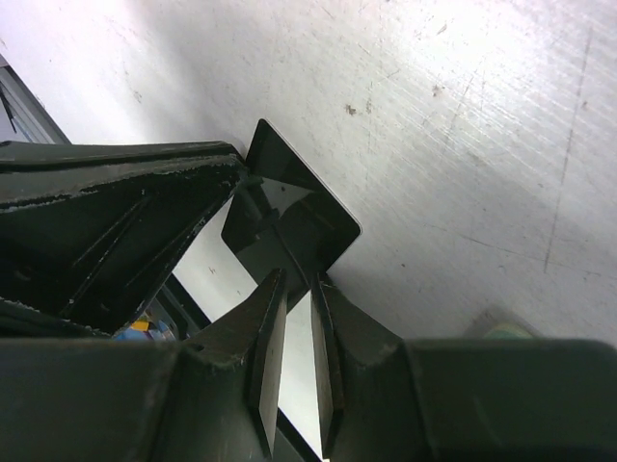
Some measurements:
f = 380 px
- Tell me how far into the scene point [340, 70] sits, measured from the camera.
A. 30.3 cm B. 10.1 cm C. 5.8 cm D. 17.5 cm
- B
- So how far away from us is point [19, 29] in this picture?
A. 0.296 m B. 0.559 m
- A
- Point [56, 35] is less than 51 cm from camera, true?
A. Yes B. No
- A
